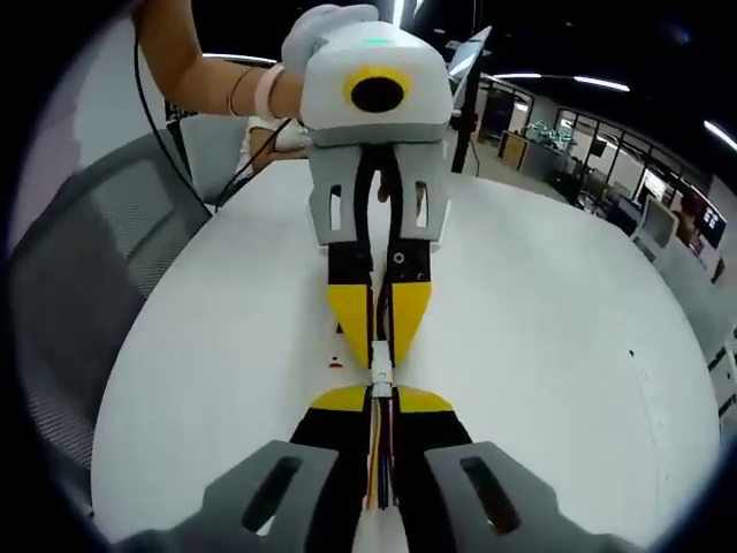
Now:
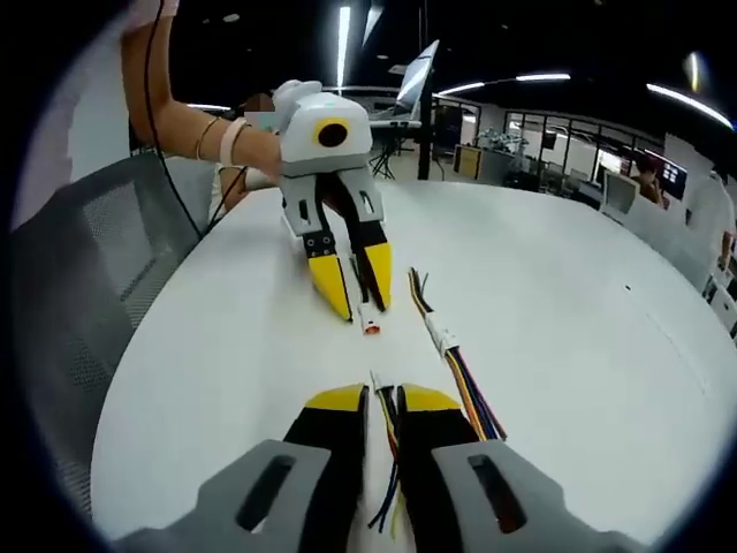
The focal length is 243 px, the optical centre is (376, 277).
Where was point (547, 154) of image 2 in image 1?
[594, 161]
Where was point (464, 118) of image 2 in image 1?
[516, 105]
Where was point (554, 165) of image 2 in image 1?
[598, 173]
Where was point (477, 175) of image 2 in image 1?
[520, 166]
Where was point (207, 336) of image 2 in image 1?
[203, 336]
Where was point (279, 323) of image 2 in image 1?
[265, 335]
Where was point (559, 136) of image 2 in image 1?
[608, 145]
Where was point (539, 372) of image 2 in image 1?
hidden
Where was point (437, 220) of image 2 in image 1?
[455, 231]
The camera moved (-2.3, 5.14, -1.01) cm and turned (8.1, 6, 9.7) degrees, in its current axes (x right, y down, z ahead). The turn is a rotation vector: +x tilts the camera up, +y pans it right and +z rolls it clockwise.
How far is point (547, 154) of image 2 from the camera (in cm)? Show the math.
In image 1: (594, 161)
Lens distortion: too large to triangulate
Depth by eye ≈ 384.9 cm
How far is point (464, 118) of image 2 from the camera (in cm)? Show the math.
In image 1: (516, 105)
Lens distortion: too large to triangulate
Depth by eye ≈ 476.7 cm
